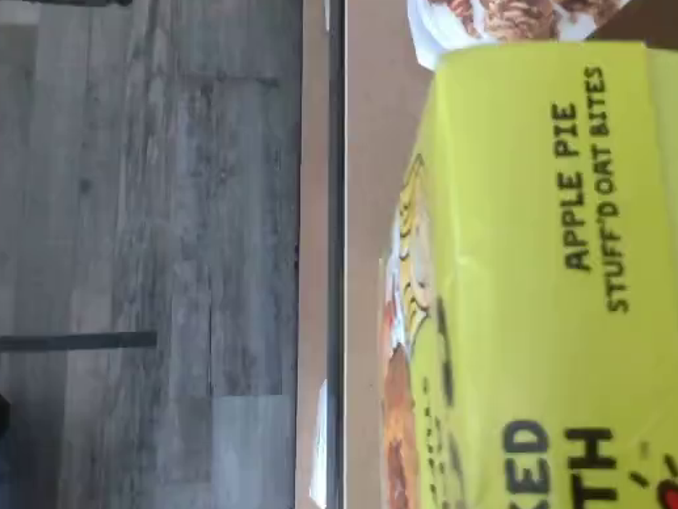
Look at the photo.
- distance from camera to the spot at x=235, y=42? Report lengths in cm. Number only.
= 109.3
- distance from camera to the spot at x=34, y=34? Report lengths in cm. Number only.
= 107.4
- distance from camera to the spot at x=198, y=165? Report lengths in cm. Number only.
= 104.4
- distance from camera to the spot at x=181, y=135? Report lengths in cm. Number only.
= 105.2
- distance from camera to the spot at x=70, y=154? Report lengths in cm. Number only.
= 103.5
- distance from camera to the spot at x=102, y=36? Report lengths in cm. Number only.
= 108.0
